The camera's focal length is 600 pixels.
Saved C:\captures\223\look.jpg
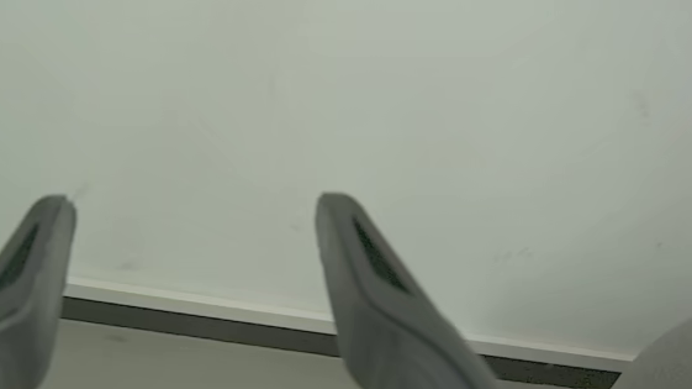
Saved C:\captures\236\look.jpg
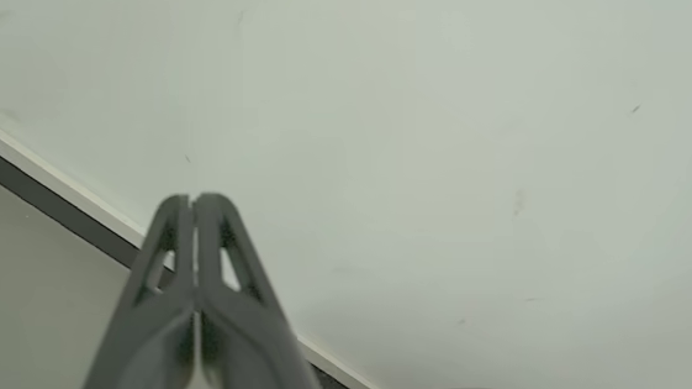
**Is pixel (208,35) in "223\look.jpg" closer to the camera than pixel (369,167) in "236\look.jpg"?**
Yes

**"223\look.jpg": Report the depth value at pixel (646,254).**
90.4 cm

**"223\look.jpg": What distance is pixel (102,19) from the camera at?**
57.4 cm

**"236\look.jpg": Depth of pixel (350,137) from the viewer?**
73.0 cm

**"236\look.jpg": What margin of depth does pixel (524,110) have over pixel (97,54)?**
13.1 cm

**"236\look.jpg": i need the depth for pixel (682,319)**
99.1 cm

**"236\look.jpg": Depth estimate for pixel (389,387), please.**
102.3 cm

